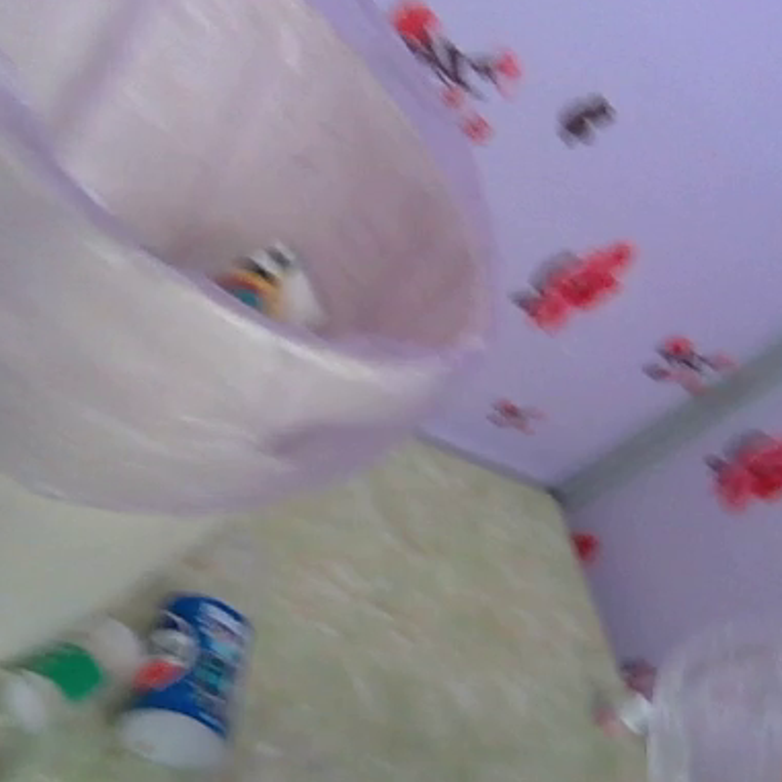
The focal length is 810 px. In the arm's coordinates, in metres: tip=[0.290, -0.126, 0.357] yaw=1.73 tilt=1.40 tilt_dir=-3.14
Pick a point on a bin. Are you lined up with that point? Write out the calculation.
Bin: at (25, 442)
Going straight down, the gripper lands: left of the picture
Offset right in the picture ≈ -0.033 m (as if seen from straight overhead; perspective puts the point's pixel right of the landing spot)
Offset up in the picture ≈ 0.120 m
Picture right, in the arm's axes = (cos(yaw), sin(yaw)) = (cos(1.73), sin(1.73)) = (-0.159, 0.987)
Picture up, in the arm's axes = (-sin(yaw), cos(yaw)) = (-0.987, -0.159)
Move = offset right × picture right + offset up × picture up = -0.033 × (-0.159, 0.987) + 0.120 × (-0.987, -0.159) = (-0.113, -0.052) m
New position = tip + move = (0.290, -0.126) + (-0.113, -0.052) = (0.177, -0.178) m
Length of the move = √((-0.113)² + (-0.052)²) = 0.124 m
Lined up (within 0.02 m)? 0.124 ≥ 0.02, so no
